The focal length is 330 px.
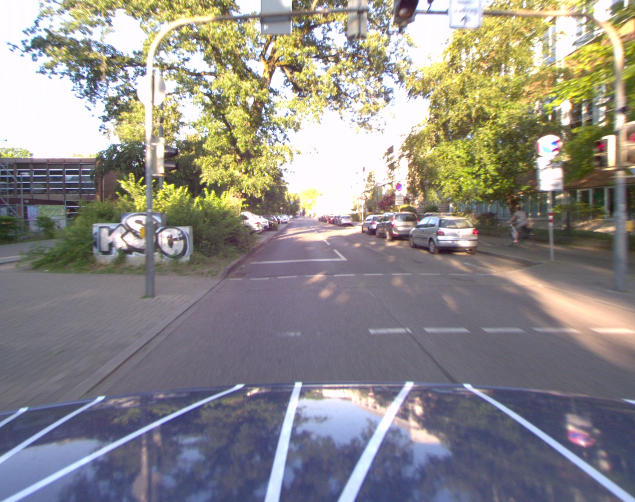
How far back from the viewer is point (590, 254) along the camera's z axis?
13.3m

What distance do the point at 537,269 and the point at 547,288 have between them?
10.0 ft

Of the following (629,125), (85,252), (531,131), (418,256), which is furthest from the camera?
(531,131)

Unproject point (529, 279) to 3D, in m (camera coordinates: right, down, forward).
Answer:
(6.35, 0.82, 10.49)

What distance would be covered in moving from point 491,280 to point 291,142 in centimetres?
1210

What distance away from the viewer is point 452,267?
12572 millimetres

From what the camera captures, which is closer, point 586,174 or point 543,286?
point 543,286

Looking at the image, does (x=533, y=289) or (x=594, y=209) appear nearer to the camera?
(x=533, y=289)

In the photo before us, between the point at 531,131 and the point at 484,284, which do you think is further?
the point at 531,131

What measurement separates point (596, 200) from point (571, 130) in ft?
14.3

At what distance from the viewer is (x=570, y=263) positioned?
42.6 feet

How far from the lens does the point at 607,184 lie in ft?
20.7

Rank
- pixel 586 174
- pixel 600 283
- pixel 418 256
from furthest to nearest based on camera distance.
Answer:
pixel 418 256 → pixel 586 174 → pixel 600 283

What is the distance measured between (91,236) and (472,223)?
20.9 meters

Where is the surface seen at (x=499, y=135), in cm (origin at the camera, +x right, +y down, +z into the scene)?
(889, -571, 1624)

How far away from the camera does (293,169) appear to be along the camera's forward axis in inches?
661

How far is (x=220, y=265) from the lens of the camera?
32.3 ft

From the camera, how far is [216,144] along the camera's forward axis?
1401 cm

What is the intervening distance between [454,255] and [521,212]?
48.1ft

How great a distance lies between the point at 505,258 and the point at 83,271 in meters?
15.2

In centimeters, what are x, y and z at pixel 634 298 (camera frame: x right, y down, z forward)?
(675, 97, 761)

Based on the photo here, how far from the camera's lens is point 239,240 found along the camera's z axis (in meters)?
12.1

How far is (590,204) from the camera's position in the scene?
18.2m
